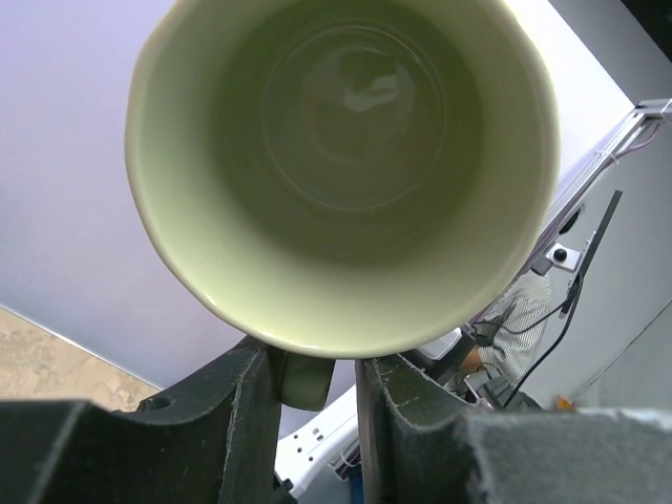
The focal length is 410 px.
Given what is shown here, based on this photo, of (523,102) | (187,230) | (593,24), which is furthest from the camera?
(593,24)

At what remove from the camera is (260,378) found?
0.092 meters

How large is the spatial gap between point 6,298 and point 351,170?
79.8cm

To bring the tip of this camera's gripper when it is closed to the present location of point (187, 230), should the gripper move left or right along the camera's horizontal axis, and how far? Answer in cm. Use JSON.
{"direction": "left", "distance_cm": 3.2}

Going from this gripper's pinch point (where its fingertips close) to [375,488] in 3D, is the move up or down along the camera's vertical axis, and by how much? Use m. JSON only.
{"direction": "down", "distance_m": 0.019}

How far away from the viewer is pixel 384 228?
0.138 meters

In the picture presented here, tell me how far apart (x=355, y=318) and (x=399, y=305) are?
0.012 m

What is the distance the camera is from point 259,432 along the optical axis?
0.088m

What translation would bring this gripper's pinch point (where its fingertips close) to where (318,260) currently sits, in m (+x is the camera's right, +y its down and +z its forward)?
(0.001, -0.023, -0.020)

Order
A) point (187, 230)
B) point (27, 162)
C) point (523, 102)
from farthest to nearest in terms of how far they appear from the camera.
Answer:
point (27, 162) > point (187, 230) > point (523, 102)

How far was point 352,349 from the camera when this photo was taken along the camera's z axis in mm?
94

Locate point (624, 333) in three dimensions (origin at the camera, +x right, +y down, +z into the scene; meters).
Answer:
(1.596, 0.442, 2.295)

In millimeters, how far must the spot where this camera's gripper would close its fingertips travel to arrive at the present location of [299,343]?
53

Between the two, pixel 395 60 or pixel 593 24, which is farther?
pixel 593 24

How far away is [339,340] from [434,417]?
1.45 inches

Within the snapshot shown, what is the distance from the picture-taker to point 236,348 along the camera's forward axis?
0.107m

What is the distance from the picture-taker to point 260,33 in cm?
11.9

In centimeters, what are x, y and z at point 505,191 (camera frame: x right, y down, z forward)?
(3.7, -1.4, 9.3)

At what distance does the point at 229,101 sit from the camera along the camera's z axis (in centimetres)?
13.0

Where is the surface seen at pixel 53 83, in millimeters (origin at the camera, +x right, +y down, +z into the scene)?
(-442, -262, 618)

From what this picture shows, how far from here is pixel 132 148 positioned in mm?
91

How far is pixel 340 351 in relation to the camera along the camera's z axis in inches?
3.71

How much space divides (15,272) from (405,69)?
80.0 centimetres

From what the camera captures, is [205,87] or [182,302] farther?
[182,302]

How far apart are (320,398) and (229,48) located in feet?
0.334

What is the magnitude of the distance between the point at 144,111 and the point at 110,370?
2.380 feet

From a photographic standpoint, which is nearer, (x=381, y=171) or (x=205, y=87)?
(x=205, y=87)
